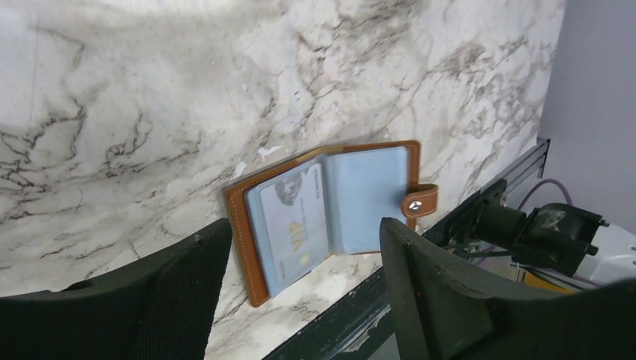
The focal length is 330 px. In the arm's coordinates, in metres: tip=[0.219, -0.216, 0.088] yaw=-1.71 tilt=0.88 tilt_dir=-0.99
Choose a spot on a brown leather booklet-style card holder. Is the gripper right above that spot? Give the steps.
Brown leather booklet-style card holder: at (307, 208)
Going straight down, the gripper lands at: (224, 182)
Gap right in the image ~ 0.060 m
Gap up in the image ~ -0.032 m
Image right, in the arm's axes = (cos(yaw), sin(yaw)) = (cos(-1.71), sin(-1.71)) = (-0.139, -0.990)
Image up, in the arm's axes = (-sin(yaw), cos(yaw)) = (0.990, -0.139)
Move = gap right * image right + gap up * image up = 0.060 * (-0.139, -0.990) + (-0.032) * (0.990, -0.139) = (-0.040, -0.055) m
Goal = tip + move = (0.219, -0.216) + (-0.040, -0.055) = (0.179, -0.271) m
Distance to move = sqrt((-0.040)**2 + (-0.055)**2) = 0.068 m
Lined up (within 0.02 m)? 0.068 >= 0.02, so no
